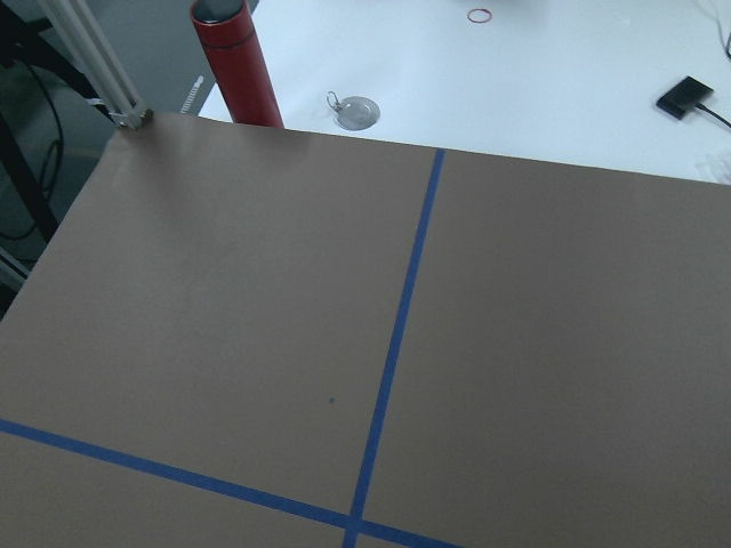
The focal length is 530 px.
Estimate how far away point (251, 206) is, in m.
0.585
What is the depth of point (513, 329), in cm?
48.8
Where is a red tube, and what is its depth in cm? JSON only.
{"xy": [235, 62], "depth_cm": 59.7}
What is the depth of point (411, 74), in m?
0.819
